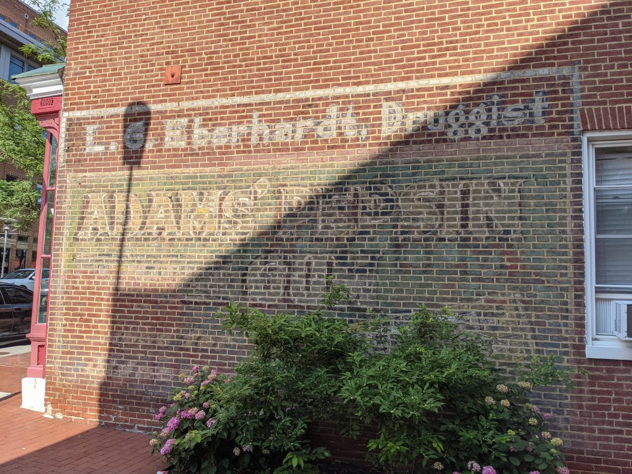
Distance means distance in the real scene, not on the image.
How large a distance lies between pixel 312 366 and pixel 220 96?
3.68 m

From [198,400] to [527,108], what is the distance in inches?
187

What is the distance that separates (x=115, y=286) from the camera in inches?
257

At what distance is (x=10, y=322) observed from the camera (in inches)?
478

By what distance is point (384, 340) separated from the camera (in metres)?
5.27

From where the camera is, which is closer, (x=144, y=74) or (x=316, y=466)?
(x=316, y=466)

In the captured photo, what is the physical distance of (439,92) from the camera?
5.54 m

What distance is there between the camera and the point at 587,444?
15.6ft

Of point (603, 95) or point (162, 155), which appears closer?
point (603, 95)

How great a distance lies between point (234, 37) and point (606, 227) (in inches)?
197

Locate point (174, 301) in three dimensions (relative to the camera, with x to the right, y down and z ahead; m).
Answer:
(-1.82, 0.83, 6.24)

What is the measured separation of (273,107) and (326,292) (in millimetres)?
2423

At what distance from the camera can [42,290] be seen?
24.2 ft

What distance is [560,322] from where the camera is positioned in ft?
16.2

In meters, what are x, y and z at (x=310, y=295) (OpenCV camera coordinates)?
(-0.07, 0.70, 5.73)

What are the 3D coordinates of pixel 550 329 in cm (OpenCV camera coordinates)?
(240, 95, 496)

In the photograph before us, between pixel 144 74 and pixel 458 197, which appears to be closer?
pixel 458 197

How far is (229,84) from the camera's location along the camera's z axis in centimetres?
633

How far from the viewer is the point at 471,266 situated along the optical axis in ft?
17.3

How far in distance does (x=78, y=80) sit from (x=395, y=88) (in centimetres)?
460

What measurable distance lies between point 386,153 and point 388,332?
205 cm
